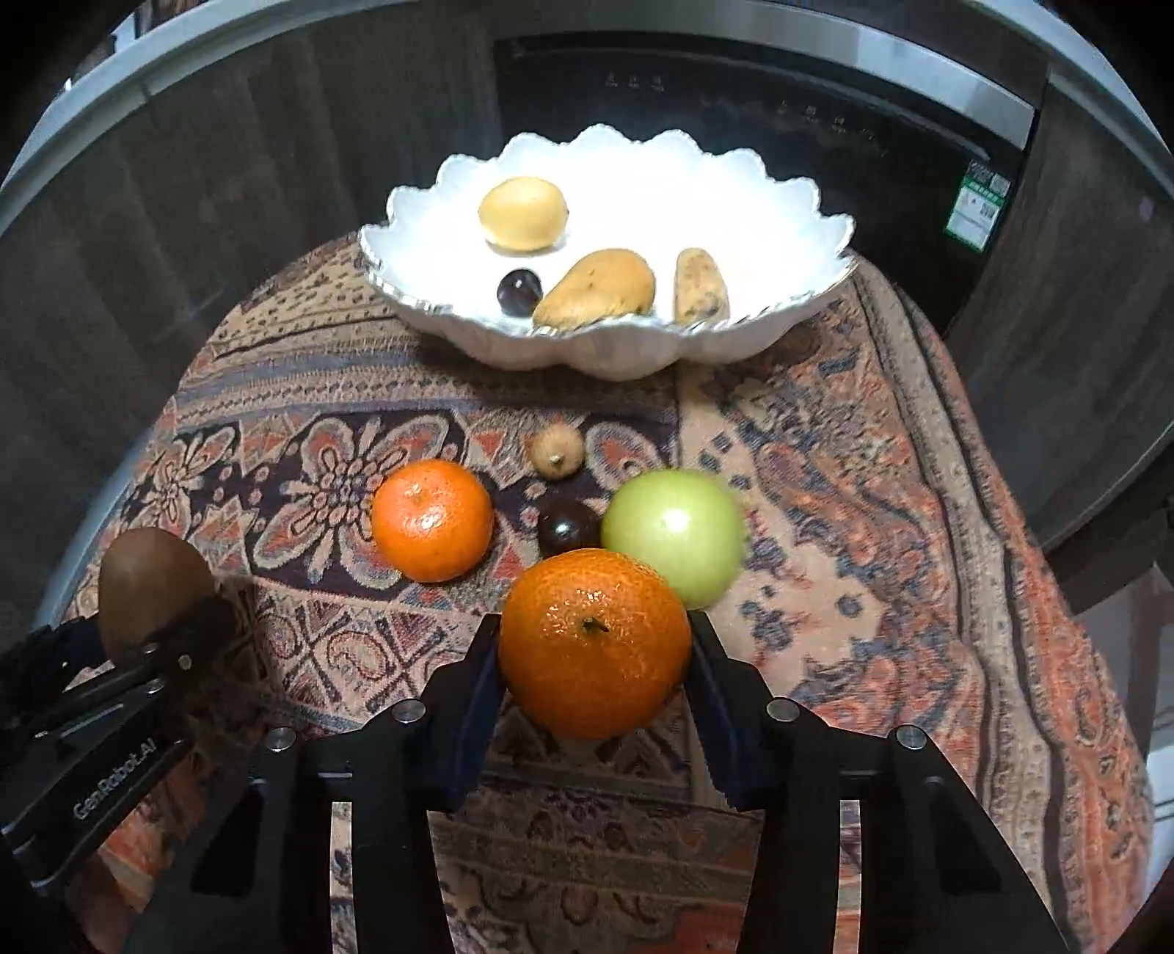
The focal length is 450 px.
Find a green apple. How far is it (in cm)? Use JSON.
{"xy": [674, 521], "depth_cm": 13.4}
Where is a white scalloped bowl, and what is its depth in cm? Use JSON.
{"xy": [658, 197], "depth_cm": 28.9}
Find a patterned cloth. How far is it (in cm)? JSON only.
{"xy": [894, 591], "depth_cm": 15.3}
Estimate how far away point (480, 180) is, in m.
0.27
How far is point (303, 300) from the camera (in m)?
0.28
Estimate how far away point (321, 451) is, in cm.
20.2
